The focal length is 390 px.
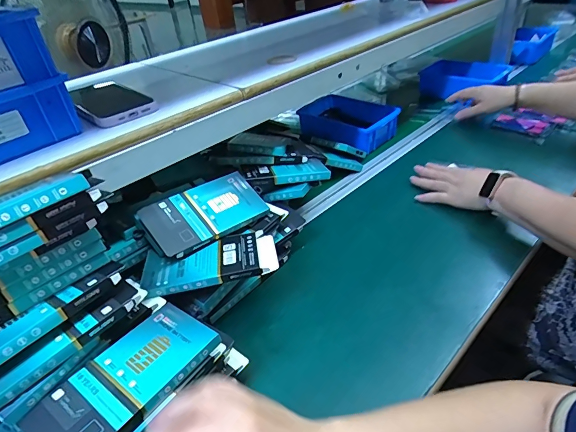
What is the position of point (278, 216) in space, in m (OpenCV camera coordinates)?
(-0.013, 0.000, 0.538)

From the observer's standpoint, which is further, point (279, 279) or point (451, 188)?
point (451, 188)

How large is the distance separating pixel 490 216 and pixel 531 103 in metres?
0.374

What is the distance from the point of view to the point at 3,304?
348mm

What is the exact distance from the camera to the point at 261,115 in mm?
1251

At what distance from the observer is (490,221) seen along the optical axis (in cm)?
59.5

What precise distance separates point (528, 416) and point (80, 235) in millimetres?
428

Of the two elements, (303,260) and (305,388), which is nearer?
(305,388)

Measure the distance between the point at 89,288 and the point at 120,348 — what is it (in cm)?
6.3

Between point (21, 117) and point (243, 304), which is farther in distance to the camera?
point (243, 304)

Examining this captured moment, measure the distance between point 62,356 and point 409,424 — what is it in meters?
0.295

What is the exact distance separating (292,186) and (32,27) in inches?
14.07

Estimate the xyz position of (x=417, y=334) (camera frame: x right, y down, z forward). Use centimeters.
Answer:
(15.7, 14.3, 46.4)

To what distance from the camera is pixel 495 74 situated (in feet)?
3.192

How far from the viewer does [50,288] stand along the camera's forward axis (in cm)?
36.9

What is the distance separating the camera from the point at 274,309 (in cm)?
51.9

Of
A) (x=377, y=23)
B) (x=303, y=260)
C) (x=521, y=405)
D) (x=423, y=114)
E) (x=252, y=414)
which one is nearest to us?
(x=252, y=414)

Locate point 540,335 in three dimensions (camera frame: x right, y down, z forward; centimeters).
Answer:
(42.2, 20.0, 63.5)

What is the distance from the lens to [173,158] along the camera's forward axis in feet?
4.029

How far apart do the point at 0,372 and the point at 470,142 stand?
2.876 ft

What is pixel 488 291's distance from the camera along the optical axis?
497 millimetres

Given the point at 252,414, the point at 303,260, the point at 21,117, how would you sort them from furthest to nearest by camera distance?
the point at 303,260
the point at 21,117
the point at 252,414

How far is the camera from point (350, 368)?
17.48 inches
